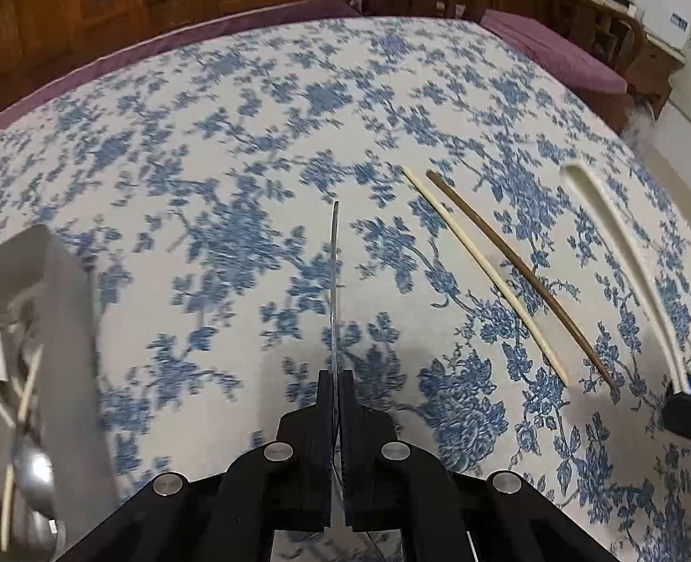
Q: How long would a straight line from the surface at <154, 141> to the surface at <145, 420> be? Tell me briefly.
A: About 26.2 centimetres apart.
Q: What distance separates the surface at <459, 196> from the camera? Tell me briefly.
A: About 25.5 centimetres.
Q: For this image, determine the depth of the surface at <304, 60>. Answer in a sentence.
A: I'd estimate 37.9 centimetres.
